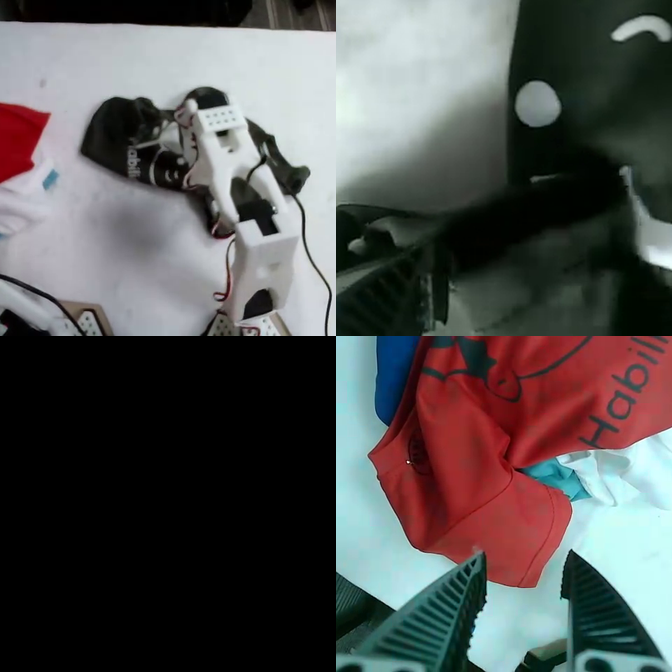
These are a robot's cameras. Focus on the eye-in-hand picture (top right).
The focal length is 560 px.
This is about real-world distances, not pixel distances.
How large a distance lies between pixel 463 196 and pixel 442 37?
0.145 feet

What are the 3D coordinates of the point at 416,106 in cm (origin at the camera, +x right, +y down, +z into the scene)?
(-2.2, -1.6, 14.5)

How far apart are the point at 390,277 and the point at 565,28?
0.064 metres

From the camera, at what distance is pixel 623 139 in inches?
4.96

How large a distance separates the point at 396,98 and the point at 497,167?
0.103 feet

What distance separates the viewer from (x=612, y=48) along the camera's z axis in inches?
4.65

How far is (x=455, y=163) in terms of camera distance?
15.1cm

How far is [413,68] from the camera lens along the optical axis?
140mm

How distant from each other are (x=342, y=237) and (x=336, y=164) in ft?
0.074

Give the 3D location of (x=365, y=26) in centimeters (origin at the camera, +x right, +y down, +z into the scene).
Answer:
(-3.4, -3.4, 13.7)

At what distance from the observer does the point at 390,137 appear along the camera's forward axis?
15.1cm

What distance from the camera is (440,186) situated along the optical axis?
6.13 inches

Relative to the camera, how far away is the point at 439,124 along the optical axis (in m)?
0.146

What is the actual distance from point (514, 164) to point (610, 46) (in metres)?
0.037

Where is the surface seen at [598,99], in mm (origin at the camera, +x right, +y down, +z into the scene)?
(20, -15, 124)

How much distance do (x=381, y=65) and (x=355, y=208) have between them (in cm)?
4.1

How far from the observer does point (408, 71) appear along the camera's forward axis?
140 mm

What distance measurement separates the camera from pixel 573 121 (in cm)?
12.7
